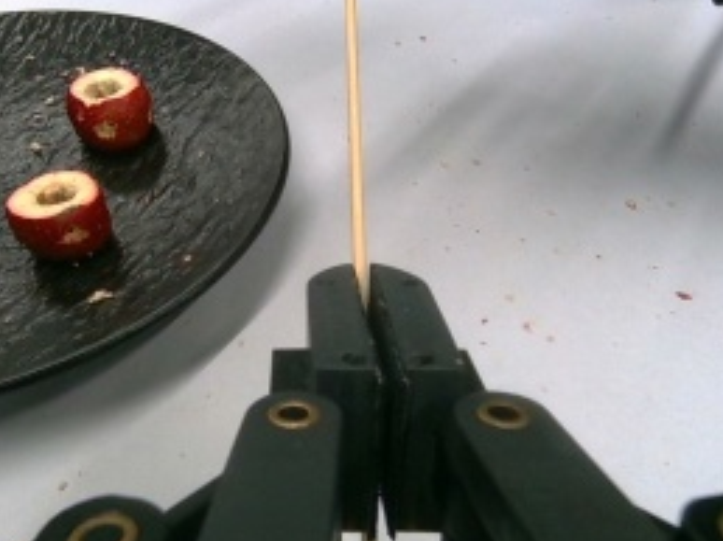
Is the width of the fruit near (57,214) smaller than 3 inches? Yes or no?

Yes

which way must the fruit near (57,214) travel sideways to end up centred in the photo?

Right

